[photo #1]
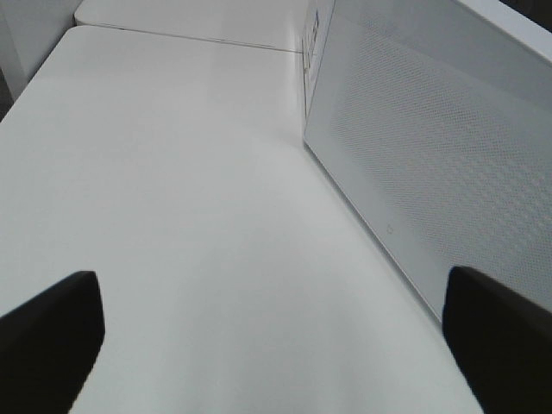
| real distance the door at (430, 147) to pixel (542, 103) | 4 in. |
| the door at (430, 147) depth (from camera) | 14 in. |
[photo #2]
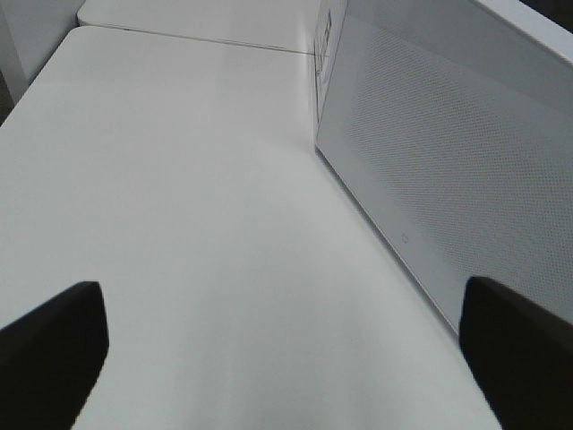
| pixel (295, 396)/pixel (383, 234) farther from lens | Pixel (383, 234). |
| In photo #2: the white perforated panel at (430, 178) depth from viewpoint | 15 in. |
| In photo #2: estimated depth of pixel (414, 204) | 16 in. |
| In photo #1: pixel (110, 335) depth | 13 in. |
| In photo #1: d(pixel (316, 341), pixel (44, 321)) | 12 in. |
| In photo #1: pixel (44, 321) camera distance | 4 in. |
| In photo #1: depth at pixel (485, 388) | 4 in. |
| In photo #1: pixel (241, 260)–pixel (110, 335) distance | 5 in. |
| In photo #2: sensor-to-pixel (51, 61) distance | 23 in. |
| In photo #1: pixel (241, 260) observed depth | 16 in. |
